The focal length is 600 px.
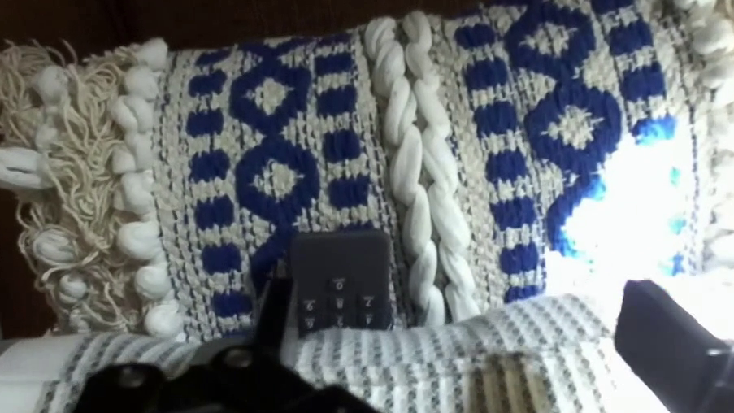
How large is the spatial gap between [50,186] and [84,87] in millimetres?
51

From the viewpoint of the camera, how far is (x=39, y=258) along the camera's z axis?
0.290 meters

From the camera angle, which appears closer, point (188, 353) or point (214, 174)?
point (188, 353)

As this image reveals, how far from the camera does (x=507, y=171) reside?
0.275 m

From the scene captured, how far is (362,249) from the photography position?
259 mm

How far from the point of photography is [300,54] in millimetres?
297

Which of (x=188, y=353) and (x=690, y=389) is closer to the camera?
(x=690, y=389)

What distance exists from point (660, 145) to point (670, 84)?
0.089 feet

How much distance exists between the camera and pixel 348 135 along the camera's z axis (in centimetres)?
27.8

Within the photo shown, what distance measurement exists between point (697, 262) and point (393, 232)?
145 mm

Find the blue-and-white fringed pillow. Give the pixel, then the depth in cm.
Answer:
(501, 128), 27.6 cm

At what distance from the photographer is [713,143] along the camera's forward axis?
27.6 cm

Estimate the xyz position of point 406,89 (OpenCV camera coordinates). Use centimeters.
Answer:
(1.7, -5.3, 27.5)

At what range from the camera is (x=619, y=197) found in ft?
0.912

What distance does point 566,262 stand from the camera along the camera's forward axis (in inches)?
11.17

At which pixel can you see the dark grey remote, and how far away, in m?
[341,276], 0.262 m

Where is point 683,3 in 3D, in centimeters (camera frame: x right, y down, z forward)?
(13.7, -8.8, 27.1)

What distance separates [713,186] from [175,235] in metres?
0.250

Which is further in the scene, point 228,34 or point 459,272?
point 228,34
